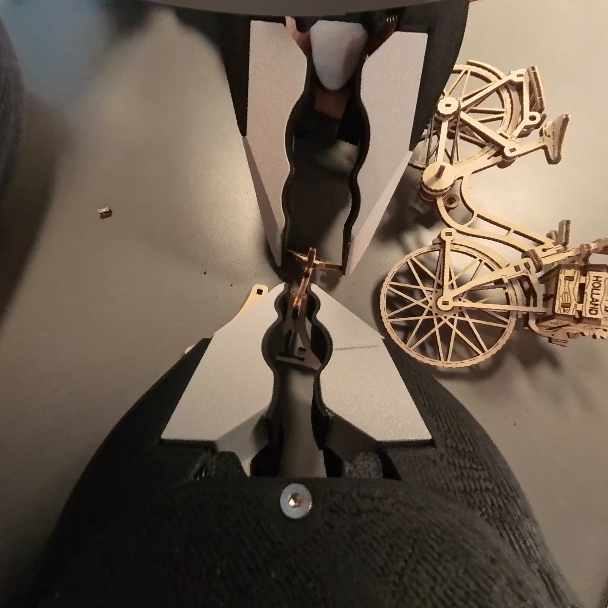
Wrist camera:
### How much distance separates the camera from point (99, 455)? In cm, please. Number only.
6.0

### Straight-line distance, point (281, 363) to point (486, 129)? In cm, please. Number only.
16.8

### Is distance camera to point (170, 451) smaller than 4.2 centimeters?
No

